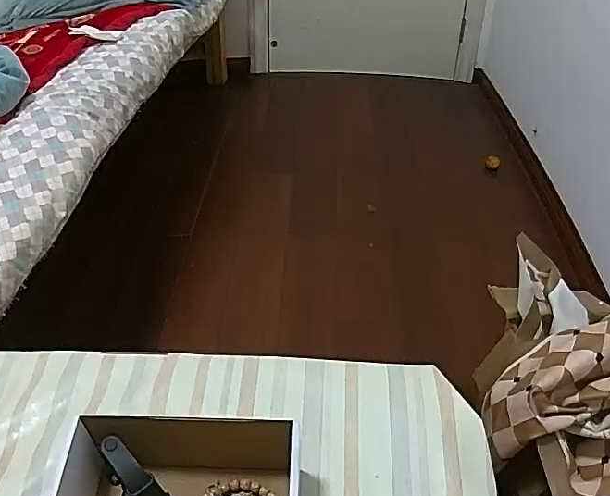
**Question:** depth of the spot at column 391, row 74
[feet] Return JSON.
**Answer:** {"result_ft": 7.8}

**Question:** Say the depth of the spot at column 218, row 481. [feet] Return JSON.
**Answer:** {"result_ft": 1.4}

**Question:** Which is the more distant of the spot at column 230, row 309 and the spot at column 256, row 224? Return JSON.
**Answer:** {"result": "spot at column 256, row 224"}

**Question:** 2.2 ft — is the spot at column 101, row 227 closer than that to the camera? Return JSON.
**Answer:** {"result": false}

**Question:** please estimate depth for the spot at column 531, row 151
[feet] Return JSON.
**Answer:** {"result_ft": 5.6}

